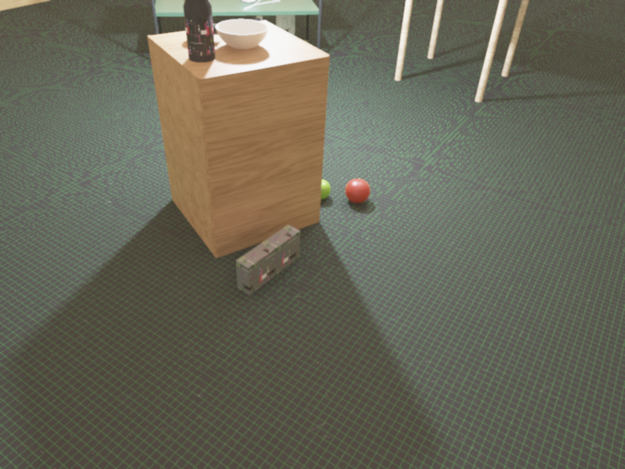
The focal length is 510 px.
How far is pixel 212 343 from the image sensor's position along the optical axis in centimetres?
108.9

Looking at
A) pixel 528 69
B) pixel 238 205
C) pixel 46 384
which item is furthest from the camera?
pixel 528 69

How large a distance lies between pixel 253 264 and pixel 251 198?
0.612ft

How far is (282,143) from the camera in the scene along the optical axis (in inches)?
48.21

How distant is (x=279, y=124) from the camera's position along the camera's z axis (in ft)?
3.902

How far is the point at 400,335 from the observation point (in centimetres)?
112.8

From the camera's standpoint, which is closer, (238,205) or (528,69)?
(238,205)

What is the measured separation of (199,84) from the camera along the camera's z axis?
1.030m

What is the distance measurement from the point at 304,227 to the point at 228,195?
11.13 inches

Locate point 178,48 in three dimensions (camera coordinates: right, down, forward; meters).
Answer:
(-0.303, -0.419, 1.159)

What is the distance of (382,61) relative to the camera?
2528mm

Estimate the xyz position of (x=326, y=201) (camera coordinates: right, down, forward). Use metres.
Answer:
(0.041, -0.099, 1.533)

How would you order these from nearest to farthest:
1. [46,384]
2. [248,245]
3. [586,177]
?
[46,384] < [248,245] < [586,177]

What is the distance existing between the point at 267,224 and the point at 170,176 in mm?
327

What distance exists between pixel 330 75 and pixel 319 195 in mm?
1142

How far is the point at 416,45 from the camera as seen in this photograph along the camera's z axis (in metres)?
2.745

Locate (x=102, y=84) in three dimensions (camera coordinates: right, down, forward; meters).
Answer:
(-0.884, -0.634, 2.159)

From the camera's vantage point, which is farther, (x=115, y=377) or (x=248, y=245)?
(x=248, y=245)

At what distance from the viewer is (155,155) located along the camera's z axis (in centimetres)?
170.3

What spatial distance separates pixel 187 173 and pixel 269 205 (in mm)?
221

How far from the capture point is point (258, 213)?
130.2 cm

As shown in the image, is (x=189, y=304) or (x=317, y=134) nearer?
(x=189, y=304)

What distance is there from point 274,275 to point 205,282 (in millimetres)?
167
